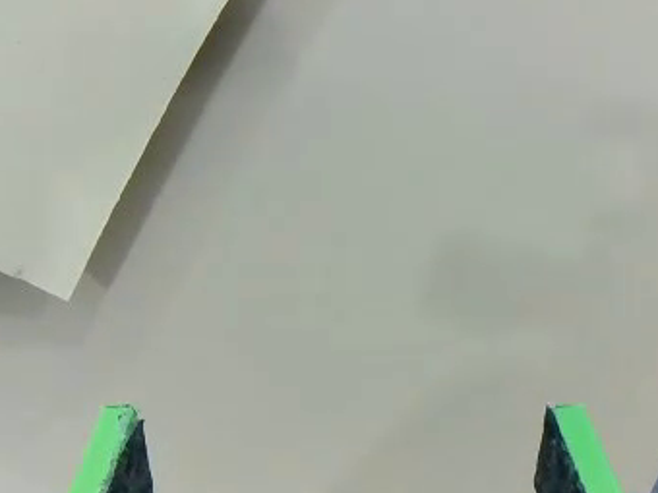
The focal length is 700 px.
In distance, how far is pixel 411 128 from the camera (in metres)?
0.386

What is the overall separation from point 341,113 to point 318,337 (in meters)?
0.124

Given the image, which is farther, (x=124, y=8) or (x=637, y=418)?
(x=637, y=418)

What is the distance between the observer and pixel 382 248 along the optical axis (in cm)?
38.1

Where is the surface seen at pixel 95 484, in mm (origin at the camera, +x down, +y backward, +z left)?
(39, -107, 39)

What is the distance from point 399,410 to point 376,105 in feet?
0.556

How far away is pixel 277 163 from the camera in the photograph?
0.383 m

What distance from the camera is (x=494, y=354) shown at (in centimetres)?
37.8

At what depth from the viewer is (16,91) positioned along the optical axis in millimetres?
311

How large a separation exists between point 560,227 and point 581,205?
0.061 ft

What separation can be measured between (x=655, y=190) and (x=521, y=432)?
0.540ft

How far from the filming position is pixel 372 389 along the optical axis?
1.228ft

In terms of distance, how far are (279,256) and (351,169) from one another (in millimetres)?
62

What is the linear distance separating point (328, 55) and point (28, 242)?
0.192m

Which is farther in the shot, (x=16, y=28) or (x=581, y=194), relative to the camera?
(x=581, y=194)

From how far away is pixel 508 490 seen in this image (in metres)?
0.372

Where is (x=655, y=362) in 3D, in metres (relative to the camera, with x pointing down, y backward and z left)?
(0.069, -0.380, -0.191)

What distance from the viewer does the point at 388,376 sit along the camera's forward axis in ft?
1.231

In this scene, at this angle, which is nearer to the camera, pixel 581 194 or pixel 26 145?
pixel 26 145

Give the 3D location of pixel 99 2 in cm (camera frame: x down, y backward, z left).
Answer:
(-12.0, -32.2, 11.5)

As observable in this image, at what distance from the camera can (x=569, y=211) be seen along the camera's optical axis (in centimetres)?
38.6
